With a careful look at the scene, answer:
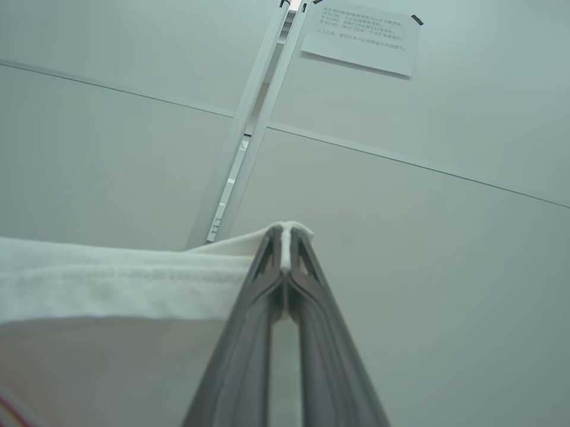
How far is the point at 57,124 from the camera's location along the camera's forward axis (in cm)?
73.5

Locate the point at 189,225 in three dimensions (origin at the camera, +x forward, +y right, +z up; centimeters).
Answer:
(66.6, -22.0, -2.6)

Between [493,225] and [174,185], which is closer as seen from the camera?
[493,225]

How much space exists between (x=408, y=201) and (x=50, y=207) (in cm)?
81.3

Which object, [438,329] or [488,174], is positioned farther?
[488,174]

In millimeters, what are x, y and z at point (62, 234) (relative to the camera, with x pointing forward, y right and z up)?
(659, -518, -49)

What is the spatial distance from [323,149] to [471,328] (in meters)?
0.447

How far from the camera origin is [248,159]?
674mm

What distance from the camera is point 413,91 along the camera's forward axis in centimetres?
67.3

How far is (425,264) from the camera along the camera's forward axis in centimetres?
56.5

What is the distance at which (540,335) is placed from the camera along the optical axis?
52.9cm

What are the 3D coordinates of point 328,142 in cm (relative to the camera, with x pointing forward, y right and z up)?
(64.6, 9.4, 15.7)

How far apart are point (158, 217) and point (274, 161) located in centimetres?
30.0

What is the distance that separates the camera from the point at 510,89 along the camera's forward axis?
68.1 centimetres

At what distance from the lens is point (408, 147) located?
2.082 feet

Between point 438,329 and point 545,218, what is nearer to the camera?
point 438,329

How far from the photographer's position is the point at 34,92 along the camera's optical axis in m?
0.756

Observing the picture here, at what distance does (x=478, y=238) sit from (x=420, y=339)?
230 millimetres

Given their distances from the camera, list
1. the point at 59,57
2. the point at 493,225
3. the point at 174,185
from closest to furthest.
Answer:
the point at 493,225, the point at 174,185, the point at 59,57

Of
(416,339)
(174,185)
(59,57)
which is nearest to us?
(416,339)

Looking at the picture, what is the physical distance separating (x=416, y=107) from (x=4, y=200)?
3.277 feet

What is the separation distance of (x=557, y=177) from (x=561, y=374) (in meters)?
0.388

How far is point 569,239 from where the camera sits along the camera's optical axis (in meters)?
0.579
